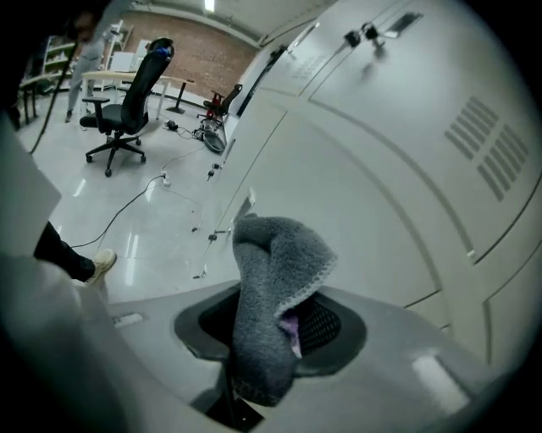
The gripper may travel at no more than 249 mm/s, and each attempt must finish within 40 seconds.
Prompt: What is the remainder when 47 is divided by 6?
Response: The remainder is 5.

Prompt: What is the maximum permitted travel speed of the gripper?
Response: 249 mm/s

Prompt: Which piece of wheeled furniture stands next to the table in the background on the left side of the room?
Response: An office chair stands next to the table.

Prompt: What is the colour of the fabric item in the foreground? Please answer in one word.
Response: Grey

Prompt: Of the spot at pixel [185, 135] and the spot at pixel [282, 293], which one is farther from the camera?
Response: spot at pixel [185, 135]

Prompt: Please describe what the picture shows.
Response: A wide-angle view of an indoor workspace shows a grey fabric item at the gripper in the foreground, pale cabinets on the right, and a black office chair, tables and people on the left.

